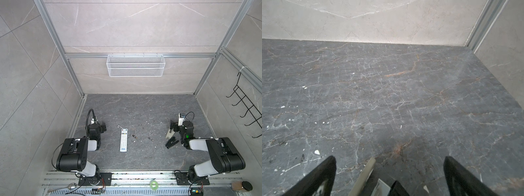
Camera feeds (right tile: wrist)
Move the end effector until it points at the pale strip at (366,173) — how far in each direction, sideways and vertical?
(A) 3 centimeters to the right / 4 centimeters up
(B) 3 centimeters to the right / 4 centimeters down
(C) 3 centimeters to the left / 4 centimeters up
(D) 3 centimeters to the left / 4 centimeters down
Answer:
(D)
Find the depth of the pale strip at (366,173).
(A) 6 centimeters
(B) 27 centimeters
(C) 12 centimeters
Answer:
(C)
